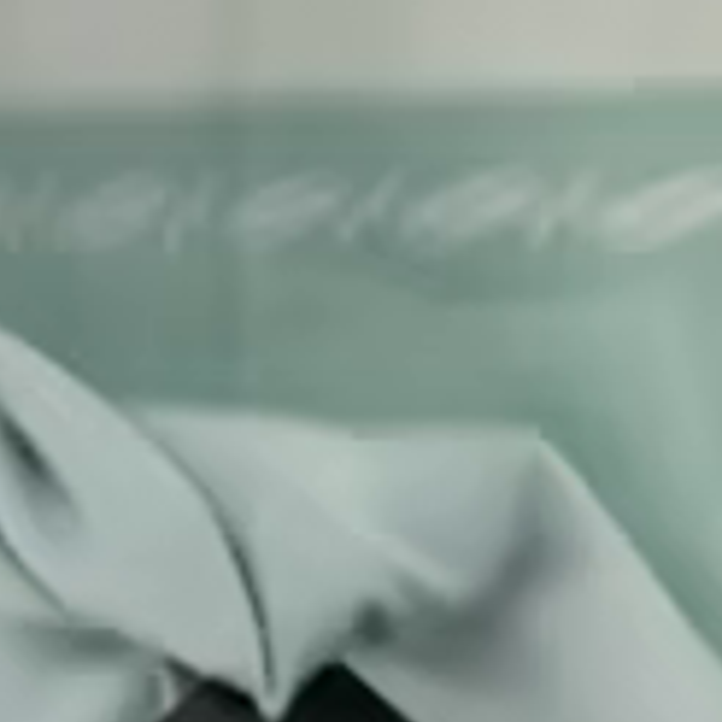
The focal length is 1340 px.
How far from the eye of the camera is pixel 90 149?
276 millimetres

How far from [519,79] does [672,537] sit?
0.087m

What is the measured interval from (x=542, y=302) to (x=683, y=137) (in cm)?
3.7

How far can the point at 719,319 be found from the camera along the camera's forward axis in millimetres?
242

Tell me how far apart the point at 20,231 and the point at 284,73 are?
0.067 meters

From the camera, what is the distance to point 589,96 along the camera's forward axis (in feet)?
0.805

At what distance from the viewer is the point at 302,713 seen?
172 millimetres

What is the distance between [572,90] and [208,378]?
9.0cm

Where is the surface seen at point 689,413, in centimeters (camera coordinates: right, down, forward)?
(5.8, 1.0, 24.4)

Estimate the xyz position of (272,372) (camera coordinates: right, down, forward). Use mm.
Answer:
(-18, 2, 269)

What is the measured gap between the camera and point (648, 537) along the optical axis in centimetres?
24.6

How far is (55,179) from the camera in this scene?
0.279m

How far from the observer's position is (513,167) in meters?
0.251

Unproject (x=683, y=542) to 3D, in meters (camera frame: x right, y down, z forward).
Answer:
(0.058, 0.033, 0.245)

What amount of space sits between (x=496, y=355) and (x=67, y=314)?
0.302 ft

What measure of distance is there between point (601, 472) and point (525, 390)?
0.020 meters

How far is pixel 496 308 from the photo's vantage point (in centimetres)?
25.5

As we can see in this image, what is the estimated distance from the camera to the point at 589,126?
0.246 m
